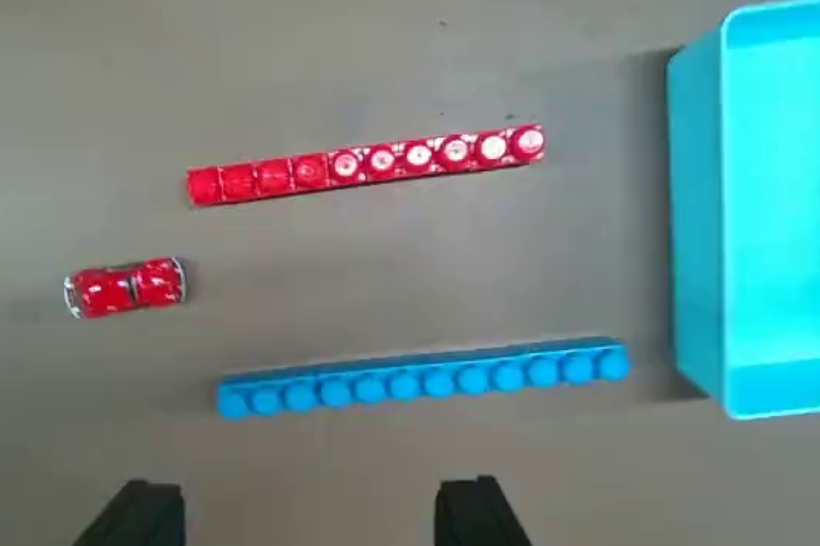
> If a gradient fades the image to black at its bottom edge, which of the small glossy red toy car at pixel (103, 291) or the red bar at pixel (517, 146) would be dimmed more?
The small glossy red toy car.
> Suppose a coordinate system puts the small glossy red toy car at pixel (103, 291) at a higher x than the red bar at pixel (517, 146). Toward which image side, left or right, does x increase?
Left.
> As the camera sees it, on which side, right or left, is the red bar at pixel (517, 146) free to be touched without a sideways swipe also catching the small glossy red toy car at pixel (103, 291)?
Right.
